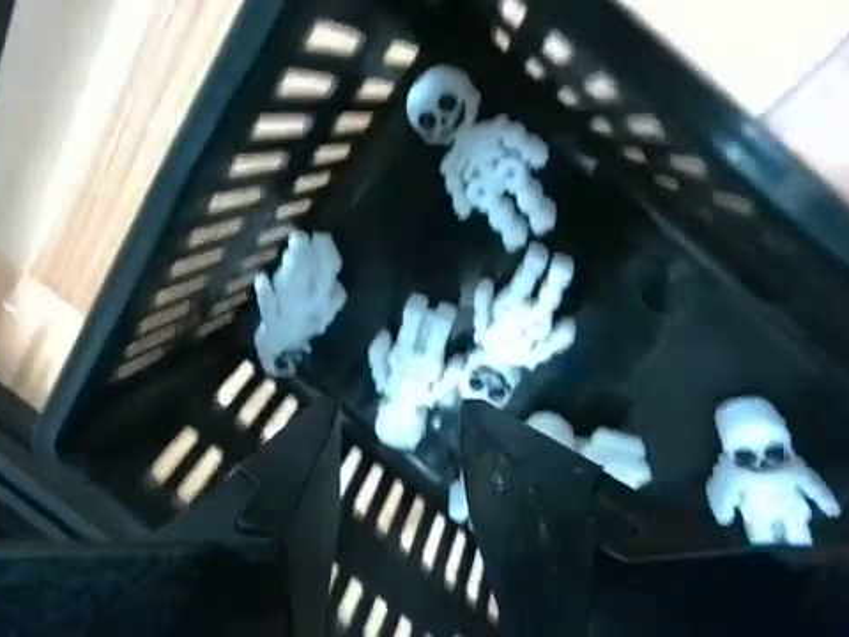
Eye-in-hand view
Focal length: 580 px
Robot, how far forward along the gripper's pointing direction is the black basket at 740,298 from your fingertips? Tell me briefly.
0.6 cm in the pointing direction.
How far left or right should I steer the arm to line up with the black basket at 740,298? Tell me briefly.
Probably 6.3 cm to the right.
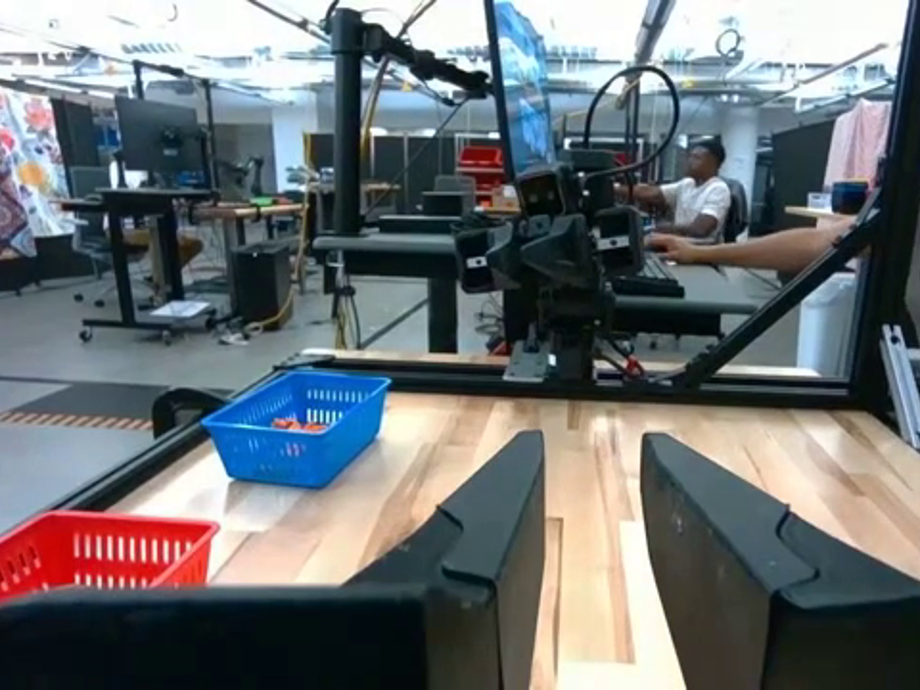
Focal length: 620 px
Robot, how far forward along the gripper's pointing direction is the red basket at 92,549 from your fingertips? Tell me briefly.
20.7 cm in the pointing direction.
How far left or right should I steer the arm to line up with the red basket at 92,549? Tell me briefly.
Probably 27.7 cm to the left.
